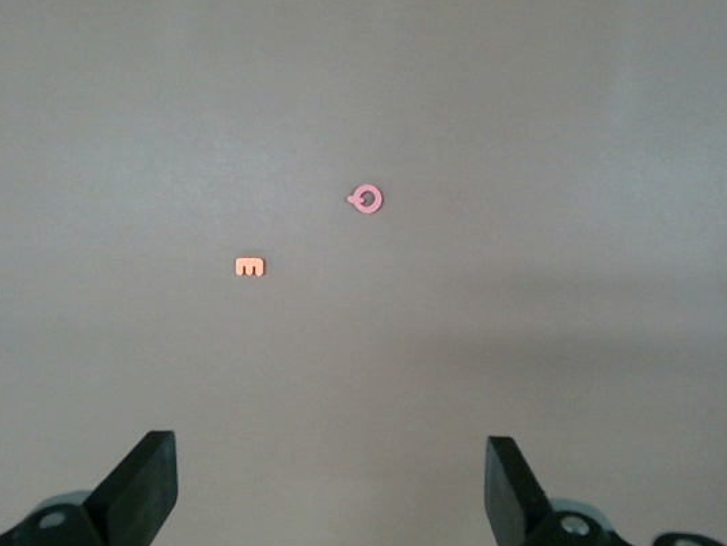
[request] From this vantage point, how far off is pixel column 441, row 3? Reply in plain English.
[reply] In this image, the depth of pixel column 441, row 3 is roughly 58.8 cm.
[request] How far into the scene is pixel column 394, row 330, counting from the camera? Reply in plain English.
[reply] In camera coordinates, pixel column 394, row 330 has a depth of 62.6 cm.
[request] Pixel column 700, row 323 is how far from pixel column 217, row 446? Reply in plain English.
[reply] A string stretched from pixel column 217, row 446 to pixel column 700, row 323 would measure 59.5 cm.
[request] Estimate the distance from the camera to pixel column 33, row 399. Reply in plain English.
[reply] Along the camera's viewing axis, pixel column 33, row 399 is 65.3 cm out.
[request] How far away does pixel column 337, row 443 sit from the point where this was shot? Reply in plain English.
[reply] Measured from the camera, pixel column 337, row 443 is 64.2 cm away.
[request] Estimate, in the real 3D scene, the distance from pixel column 33, row 399 to pixel column 441, row 3. Reply in plain English.
[reply] The Euclidean distance from pixel column 33, row 399 to pixel column 441, row 3 measures 68.5 cm.
